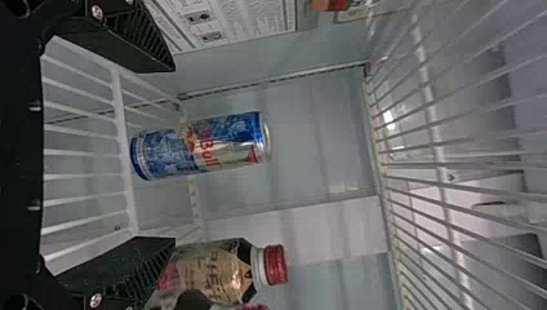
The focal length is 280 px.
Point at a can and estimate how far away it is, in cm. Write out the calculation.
Location: (219, 144)
Edges: (132, 158), (268, 135)
Size in pixels = √((268 - 132)² + (158 - 135)²) = 138 px
Actual size ≈ 13.3 cm
Depth = focal length × actual size / size in pixels = 280 × 13.3 / 138 = 27.0 cm
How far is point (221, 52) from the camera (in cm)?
29.5
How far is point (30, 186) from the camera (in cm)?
7.9
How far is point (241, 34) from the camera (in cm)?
26.5
